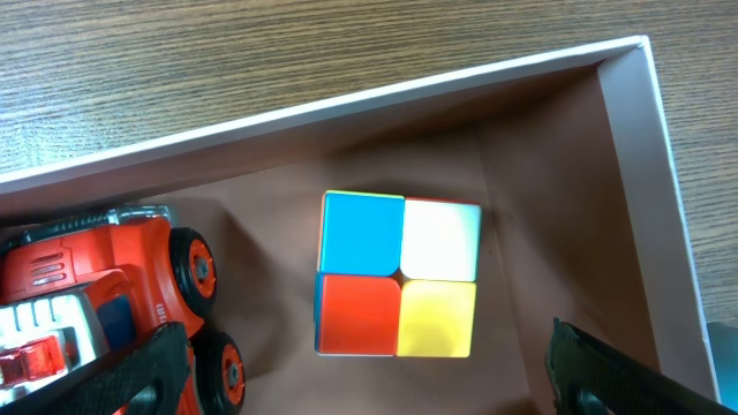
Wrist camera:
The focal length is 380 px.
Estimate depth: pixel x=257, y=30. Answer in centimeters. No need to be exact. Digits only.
16
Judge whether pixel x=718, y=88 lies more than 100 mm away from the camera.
yes
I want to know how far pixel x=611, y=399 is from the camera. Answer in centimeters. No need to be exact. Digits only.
7
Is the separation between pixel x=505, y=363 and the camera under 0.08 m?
no
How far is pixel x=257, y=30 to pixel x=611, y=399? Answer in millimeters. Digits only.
170
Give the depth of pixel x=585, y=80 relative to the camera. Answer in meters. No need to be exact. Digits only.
0.09
